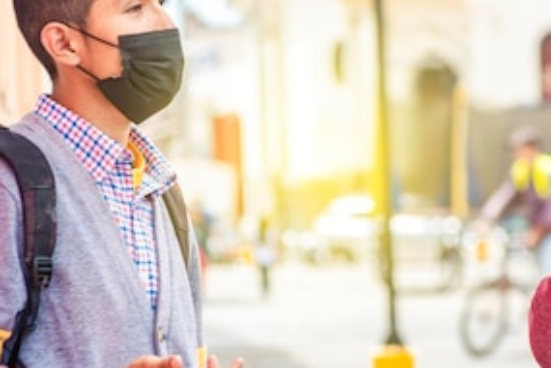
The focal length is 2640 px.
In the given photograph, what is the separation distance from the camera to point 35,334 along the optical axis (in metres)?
3.87

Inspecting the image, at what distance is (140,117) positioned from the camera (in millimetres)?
4121

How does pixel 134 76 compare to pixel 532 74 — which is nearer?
pixel 134 76

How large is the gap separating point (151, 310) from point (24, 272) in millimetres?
222

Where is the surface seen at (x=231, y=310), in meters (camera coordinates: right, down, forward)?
(-0.60, 1.70, 35.49)

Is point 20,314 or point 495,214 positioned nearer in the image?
point 20,314

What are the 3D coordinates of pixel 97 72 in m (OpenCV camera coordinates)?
(-0.27, -0.17, 4.08)

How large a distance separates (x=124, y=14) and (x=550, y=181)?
1958cm

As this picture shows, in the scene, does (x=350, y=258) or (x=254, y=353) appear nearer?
(x=254, y=353)

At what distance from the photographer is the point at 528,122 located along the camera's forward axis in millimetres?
58881

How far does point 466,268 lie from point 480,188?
115 inches

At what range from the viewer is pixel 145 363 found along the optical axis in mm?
3519

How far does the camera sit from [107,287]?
387 cm

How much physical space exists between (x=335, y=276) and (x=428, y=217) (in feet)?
7.51

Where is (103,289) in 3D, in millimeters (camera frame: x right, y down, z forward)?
(-251, 154, 3870)

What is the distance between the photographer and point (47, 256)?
12.5 ft

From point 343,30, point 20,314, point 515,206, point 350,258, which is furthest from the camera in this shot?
point 343,30

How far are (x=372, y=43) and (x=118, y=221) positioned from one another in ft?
194

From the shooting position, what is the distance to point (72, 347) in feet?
12.7

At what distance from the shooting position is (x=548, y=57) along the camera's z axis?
6411cm

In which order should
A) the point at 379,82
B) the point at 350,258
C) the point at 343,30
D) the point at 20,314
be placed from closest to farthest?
the point at 20,314
the point at 379,82
the point at 350,258
the point at 343,30

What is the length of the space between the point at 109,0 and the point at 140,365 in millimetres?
756

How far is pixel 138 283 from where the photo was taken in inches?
155
